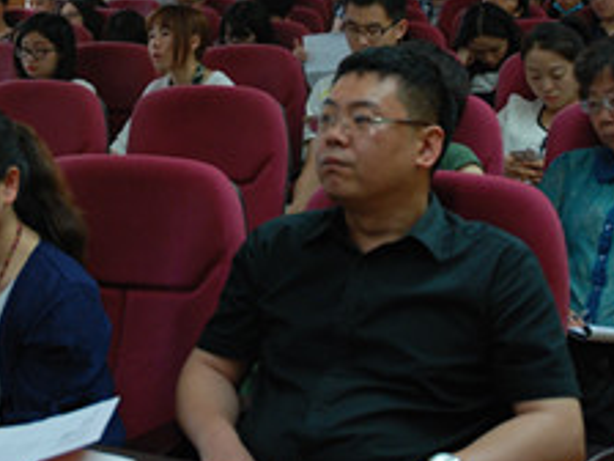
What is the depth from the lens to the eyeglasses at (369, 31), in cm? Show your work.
Opposite edges: (342, 27), (396, 29)
Actual size across the line of sight ≈ 16.3 cm
Size in the image = √((396 − 342)² + (29 − 27)²) = 54 px
Focal length ≈ 1640 px
Distance from the camera = focal length × actual size ÷ size in the image = 1640 × 16.3 ÷ 54 = 495.0 cm
